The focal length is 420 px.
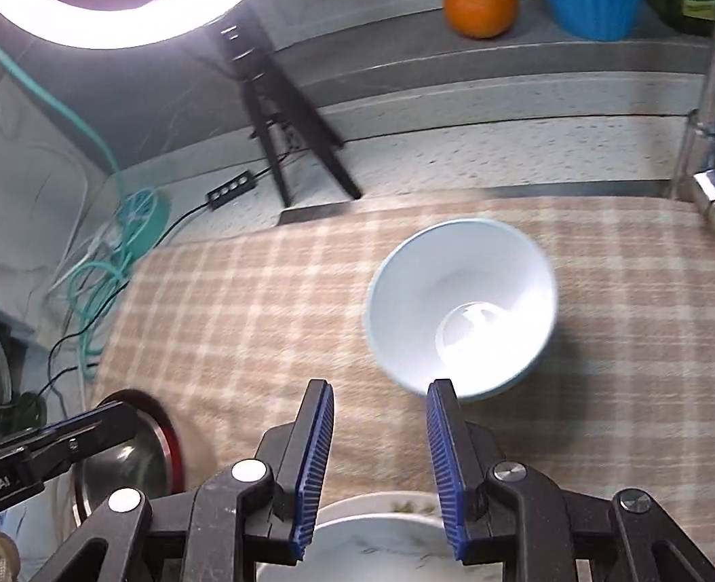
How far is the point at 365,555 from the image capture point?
0.673 ft

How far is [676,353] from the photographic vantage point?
209 millimetres

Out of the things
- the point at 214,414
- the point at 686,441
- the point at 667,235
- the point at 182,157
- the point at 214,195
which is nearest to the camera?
the point at 686,441

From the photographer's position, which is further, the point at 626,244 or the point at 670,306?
the point at 626,244

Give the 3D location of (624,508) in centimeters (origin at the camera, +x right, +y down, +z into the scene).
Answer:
(5.1, 4.2, 6.1)

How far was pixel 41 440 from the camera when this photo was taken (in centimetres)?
13.0

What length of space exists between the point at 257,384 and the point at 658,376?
0.948 feet

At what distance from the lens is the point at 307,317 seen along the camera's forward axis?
1.093ft

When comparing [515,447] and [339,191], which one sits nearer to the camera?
[515,447]

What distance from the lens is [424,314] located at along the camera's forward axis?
0.854 ft

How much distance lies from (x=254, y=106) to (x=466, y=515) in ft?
1.204

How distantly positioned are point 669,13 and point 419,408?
437 mm

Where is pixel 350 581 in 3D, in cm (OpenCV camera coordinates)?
(-0.7, 17.6, 21.0)

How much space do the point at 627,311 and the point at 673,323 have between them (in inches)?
1.36

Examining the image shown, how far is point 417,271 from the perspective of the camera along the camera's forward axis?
260 millimetres

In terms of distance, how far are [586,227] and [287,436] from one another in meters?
0.272

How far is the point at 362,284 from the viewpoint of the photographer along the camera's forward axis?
328 mm

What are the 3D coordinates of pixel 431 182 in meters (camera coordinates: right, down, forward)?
(0.072, -0.106, 0.394)

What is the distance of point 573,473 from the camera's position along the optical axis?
0.207 m

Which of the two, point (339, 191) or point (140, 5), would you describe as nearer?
point (140, 5)

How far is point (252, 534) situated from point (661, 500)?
240mm

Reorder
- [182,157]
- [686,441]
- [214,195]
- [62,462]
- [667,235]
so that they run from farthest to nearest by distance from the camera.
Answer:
1. [182,157]
2. [214,195]
3. [667,235]
4. [686,441]
5. [62,462]

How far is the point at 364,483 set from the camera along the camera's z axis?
0.838 feet
